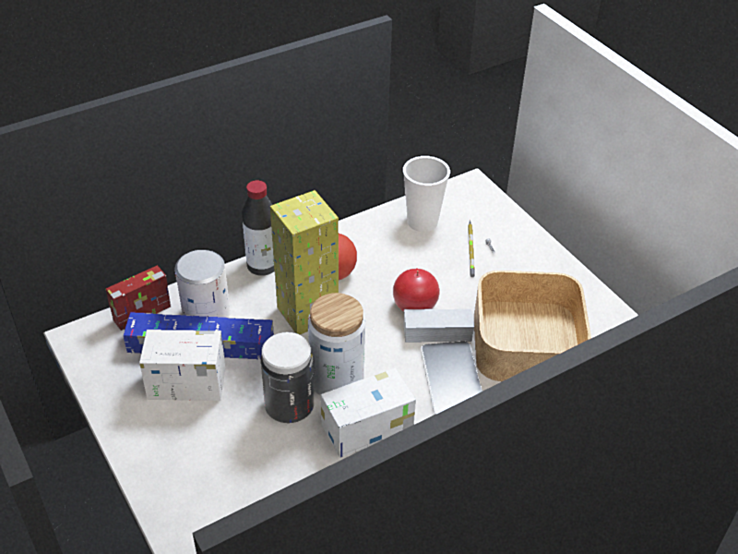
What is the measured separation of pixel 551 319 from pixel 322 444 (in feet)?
1.41

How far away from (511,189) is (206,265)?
71.2cm

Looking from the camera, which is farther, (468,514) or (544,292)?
(544,292)

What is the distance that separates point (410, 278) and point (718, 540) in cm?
66.0

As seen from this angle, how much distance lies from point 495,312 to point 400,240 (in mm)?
226

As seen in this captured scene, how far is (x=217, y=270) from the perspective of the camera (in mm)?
1451

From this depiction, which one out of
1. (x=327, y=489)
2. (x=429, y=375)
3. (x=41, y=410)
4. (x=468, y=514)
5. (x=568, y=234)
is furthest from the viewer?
(x=41, y=410)

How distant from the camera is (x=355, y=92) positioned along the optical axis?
1988 millimetres

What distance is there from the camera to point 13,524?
6.551ft

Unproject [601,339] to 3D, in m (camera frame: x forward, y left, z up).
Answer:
(0.946, -0.226, -0.060)

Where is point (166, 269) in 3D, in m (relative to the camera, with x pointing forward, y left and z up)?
(2.011, 0.418, 0.016)

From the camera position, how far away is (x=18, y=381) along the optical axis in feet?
7.44

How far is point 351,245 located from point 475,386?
0.31 meters

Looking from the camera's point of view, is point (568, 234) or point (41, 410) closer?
point (568, 234)

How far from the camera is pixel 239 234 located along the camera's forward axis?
2062mm

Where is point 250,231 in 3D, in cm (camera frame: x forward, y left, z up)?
(153.7, 18.7, 7.2)

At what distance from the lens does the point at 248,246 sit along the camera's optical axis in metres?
1.56

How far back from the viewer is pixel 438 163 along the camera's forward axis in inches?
65.06

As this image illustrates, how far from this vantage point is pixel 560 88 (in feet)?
5.48

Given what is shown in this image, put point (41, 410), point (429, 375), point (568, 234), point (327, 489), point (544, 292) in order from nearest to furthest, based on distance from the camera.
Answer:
point (327, 489)
point (429, 375)
point (544, 292)
point (568, 234)
point (41, 410)

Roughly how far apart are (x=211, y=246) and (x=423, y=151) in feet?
3.51

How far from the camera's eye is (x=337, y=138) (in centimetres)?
204.0
